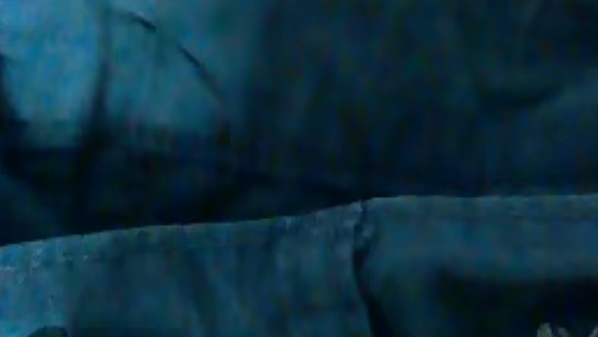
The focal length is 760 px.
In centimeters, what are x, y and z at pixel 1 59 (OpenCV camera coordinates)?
(-5.3, -2.0, 13.4)

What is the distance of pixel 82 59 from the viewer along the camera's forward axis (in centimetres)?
13.5

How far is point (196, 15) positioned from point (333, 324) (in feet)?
0.194

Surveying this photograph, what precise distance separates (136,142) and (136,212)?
0.013m

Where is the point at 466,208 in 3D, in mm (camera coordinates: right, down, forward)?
(28, 7, 129)

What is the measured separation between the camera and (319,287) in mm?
129

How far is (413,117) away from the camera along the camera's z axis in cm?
13.7

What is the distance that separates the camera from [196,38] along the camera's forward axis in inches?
5.32

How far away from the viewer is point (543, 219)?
129 mm

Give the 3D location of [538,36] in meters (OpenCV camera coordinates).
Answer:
(0.043, -0.024, 0.135)

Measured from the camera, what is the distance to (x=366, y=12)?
135mm

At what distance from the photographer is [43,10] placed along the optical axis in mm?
133

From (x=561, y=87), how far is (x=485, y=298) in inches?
1.59

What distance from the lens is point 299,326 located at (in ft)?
0.422

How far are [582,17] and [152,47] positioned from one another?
0.078 metres

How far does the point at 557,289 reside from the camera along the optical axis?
13.2 centimetres
